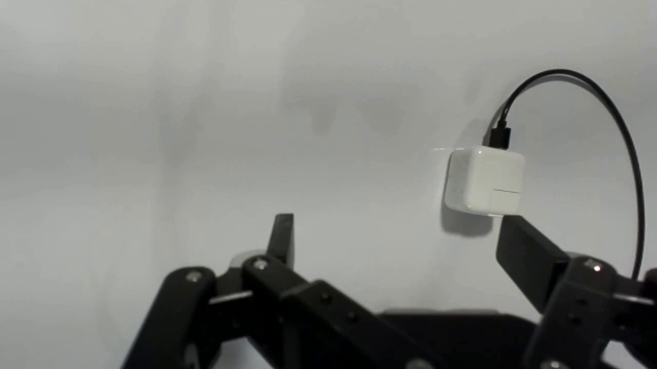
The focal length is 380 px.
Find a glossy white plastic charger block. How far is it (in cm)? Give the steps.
Location: (486, 169)
Edges: (447, 174), (521, 187)
Span in the image = √((521 − 447)² + (187 − 174)²) = 75 px
True span ≈ 5.0 cm
Depth = focal length × true span ÷ span in the image = 380 × 5.0 ÷ 75 = 25.3 cm
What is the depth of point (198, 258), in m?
0.23
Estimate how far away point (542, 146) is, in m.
0.30
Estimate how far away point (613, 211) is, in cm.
33.0
